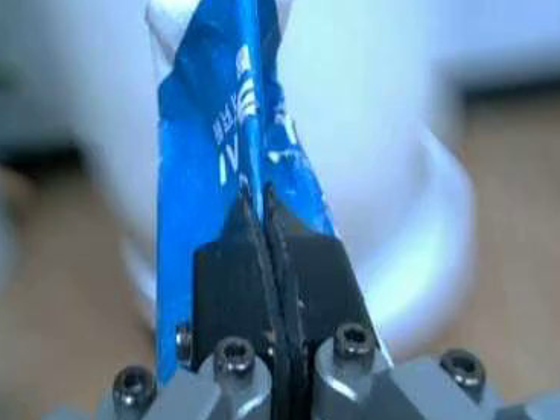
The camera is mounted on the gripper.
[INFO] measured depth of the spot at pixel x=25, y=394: 0.575 m.
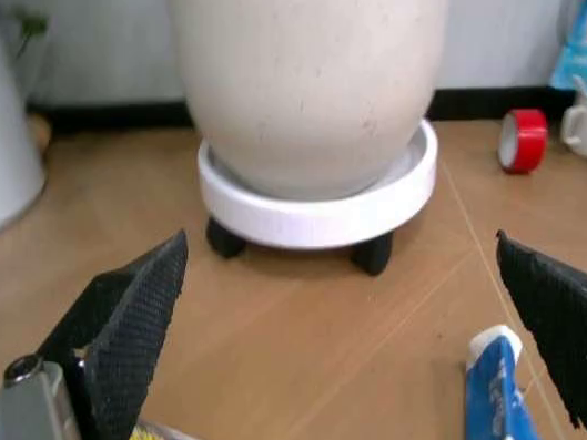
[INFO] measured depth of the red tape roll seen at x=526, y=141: 0.646 m.
